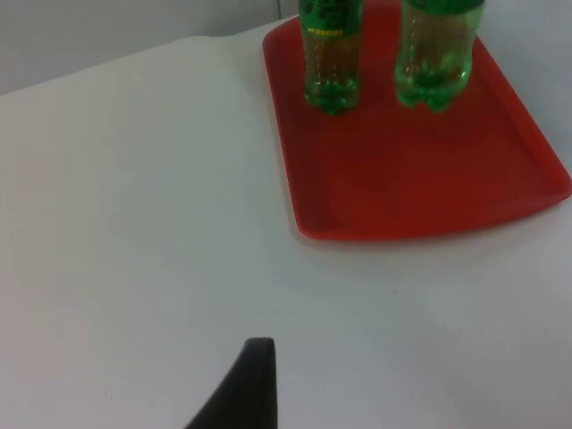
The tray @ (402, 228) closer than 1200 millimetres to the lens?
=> yes
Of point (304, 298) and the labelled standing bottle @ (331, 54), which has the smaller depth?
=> Closer: point (304, 298)
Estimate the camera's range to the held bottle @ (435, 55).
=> The depth is 437 millimetres.
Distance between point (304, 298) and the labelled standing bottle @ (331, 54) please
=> ~253 millimetres
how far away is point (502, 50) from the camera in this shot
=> Looks like 669 millimetres.
